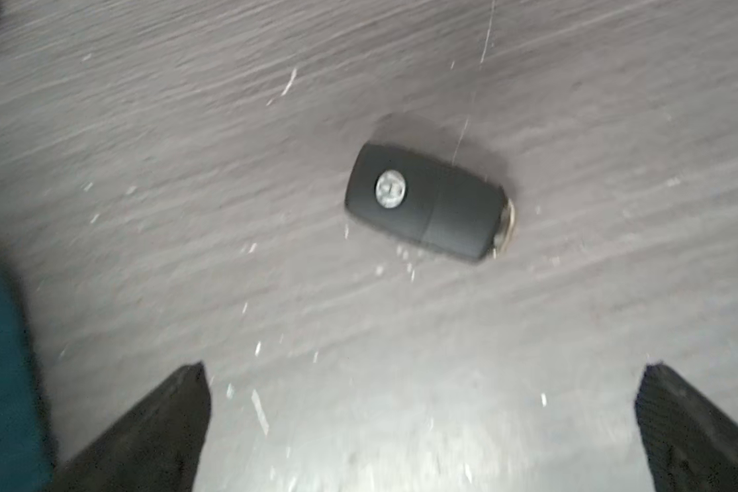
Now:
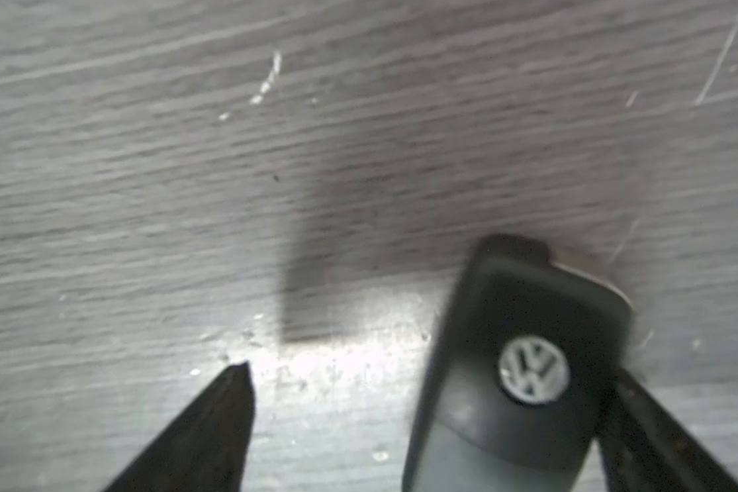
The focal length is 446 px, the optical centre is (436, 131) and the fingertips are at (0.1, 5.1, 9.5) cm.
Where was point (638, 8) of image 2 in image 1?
[447, 26]
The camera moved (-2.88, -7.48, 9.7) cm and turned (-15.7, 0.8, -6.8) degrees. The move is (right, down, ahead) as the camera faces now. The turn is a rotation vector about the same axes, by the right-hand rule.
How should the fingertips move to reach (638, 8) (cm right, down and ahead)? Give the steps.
Match in image 1: (447, 26)
Lens distortion: small
Corrected for the turn = (447, 26) rotated by (15.7, -0.8, 6.8) degrees = (463, -113)
Shift in x = 463 − 638 = -175 px
Pixels from centre = 463 − 436 = 27 px
Depth = (focal length × move right − pixels from centre × move ahead) / shift = (446 × (-2.88) − 27 × 9.7) / (-175) = (-1284.48 − 261.9) / (-175) = -1546.38 / (-175) = 8.8 cm
Right of the camera = (x − centre x) × depth / focal length = (638 − 436) × 8.8 / 446 = 4.0 cm
Down from the camera = (y − centre y) × depth / focal length = (8 − 131) × 8.8 / 446 = -2.4 cm
From the fingertips = (right, down, depth) − fingertips = (4.0, -2.4, 8.8) − (0.1, 5.1, 9.5) = (3.9, -7.5, -0.7) cm
Between the fingers? no
